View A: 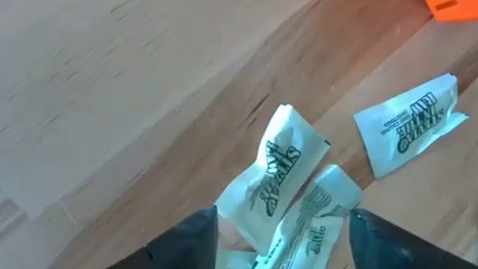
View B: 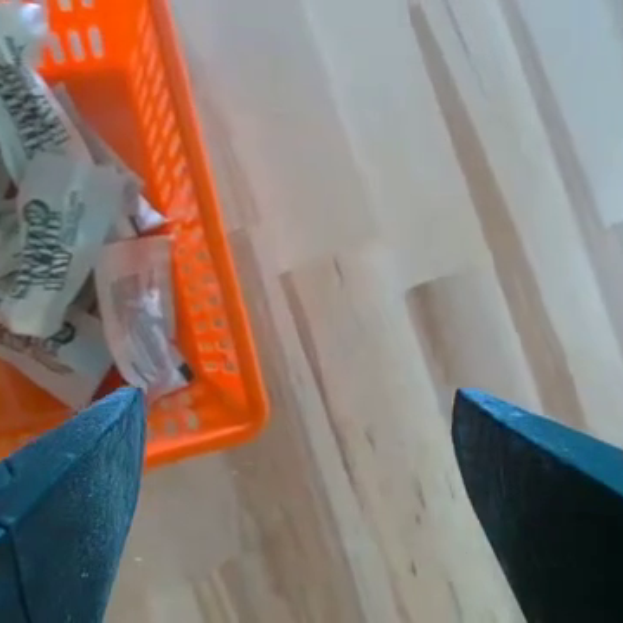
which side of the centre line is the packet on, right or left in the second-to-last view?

Right

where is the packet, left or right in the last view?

Left

